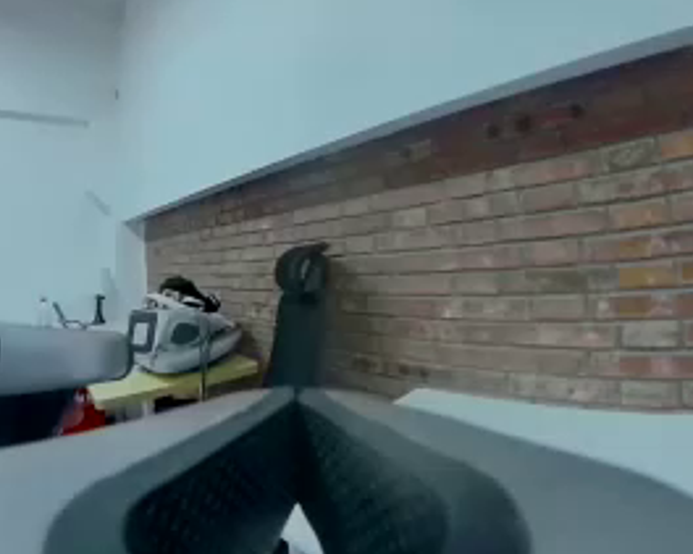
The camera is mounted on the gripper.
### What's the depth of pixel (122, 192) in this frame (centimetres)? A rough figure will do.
~216 cm

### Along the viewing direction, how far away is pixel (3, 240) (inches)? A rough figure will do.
~69 in

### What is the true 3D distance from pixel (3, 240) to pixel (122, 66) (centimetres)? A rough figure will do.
~137 cm

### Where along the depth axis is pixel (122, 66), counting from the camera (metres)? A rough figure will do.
~2.19 m

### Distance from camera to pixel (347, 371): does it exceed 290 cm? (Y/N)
N

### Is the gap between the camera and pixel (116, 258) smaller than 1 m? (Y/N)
N

